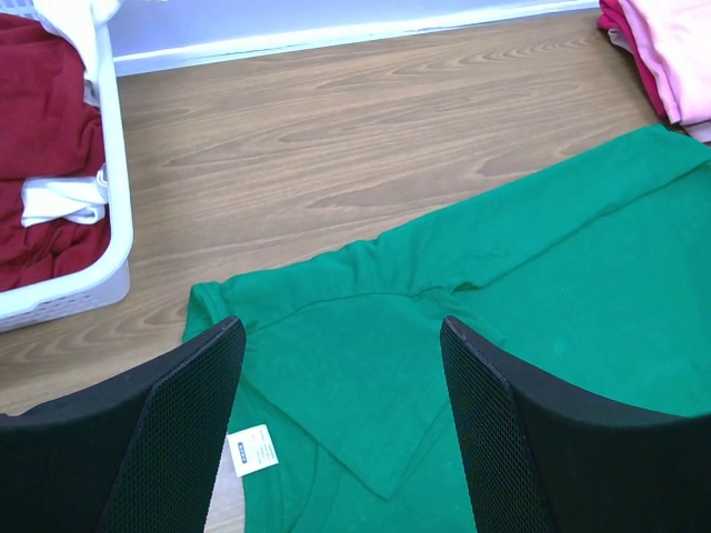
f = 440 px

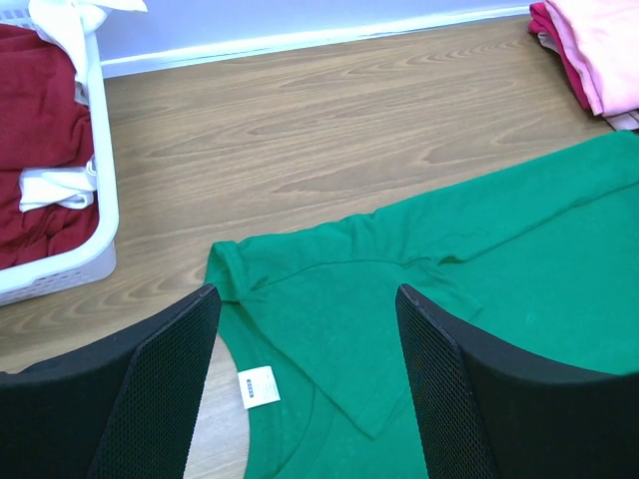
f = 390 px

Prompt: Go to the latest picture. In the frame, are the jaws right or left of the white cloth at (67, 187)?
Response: right

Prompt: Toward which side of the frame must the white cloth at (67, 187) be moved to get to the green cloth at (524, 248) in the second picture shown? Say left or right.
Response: right

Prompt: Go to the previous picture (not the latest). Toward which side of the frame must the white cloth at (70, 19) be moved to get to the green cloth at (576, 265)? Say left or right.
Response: right

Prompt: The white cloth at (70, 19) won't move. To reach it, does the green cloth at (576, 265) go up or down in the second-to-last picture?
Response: up

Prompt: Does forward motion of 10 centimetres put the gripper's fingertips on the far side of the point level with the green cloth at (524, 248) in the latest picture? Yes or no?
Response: no

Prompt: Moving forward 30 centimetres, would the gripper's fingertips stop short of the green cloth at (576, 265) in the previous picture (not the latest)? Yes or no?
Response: no

